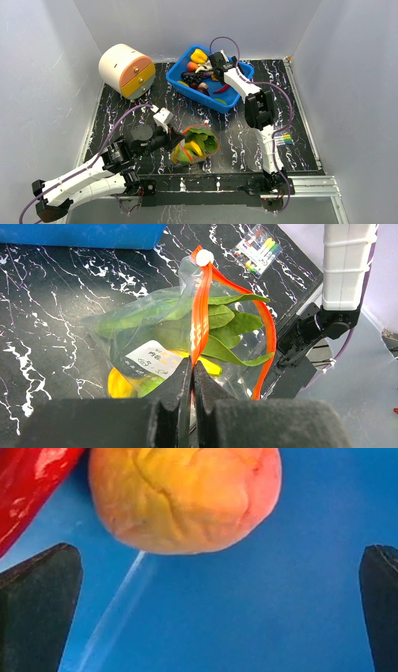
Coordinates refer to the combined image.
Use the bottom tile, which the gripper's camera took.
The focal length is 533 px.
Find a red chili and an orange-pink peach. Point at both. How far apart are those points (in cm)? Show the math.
Red chili: pixel (10, 499), depth ~ 16.7 cm
Orange-pink peach: pixel (184, 469), depth ~ 16.9 cm
Offset across the image ~ 5.5 cm
Depth offset = 16.9 - 16.7 = 0.2 cm
Straight-line distance = sqrt(offset across the image**2 + depth offset**2) = sqrt(5.5**2 + 0.2**2) = 5.5 cm
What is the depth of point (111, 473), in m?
0.176
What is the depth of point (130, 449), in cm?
17.2
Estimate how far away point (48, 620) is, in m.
0.123
